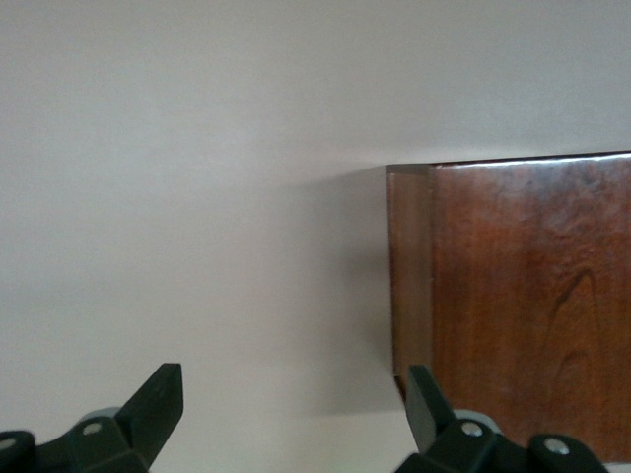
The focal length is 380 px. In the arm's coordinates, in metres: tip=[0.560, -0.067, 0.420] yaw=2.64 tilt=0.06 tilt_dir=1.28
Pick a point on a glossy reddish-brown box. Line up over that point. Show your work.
Glossy reddish-brown box: at (511, 248)
Where the gripper would land: (308, 240)
Gap right in the image: about 0.204 m
Gap up in the image: about 0.018 m (measured in the arm's xy plane; from this camera angle, the point appears below the landing spot)
Image right, in the arm's axes = (cos(yaw), sin(yaw)) = (cos(2.64), sin(2.64)) = (-0.877, 0.481)
Image up, in the arm's axes = (-sin(yaw), cos(yaw)) = (-0.481, -0.877)
Move = gap right * image right + gap up * image up = 0.204 * (-0.877, 0.481) + 0.018 * (-0.481, -0.877) = (-0.188, 0.082) m
Goal = tip + move = (0.560, -0.067) + (-0.188, 0.082) = (0.372, 0.015) m
Distance to move = sqrt((-0.188)^2 + 0.082^2) = 0.205 m
Lined up to begin with (within 0.02 m)? 0.205 >= 0.02, so no
